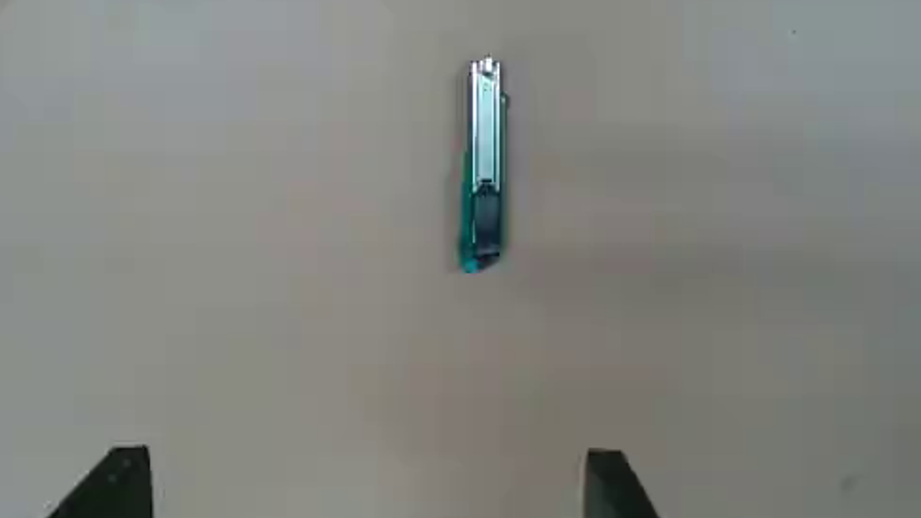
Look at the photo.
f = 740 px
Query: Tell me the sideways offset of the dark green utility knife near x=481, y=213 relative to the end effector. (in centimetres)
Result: 5.7 centimetres to the right, more or less.
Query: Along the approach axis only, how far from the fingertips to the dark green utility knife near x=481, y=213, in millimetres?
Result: 440 millimetres or so.
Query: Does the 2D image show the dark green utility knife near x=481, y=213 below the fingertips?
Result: No.
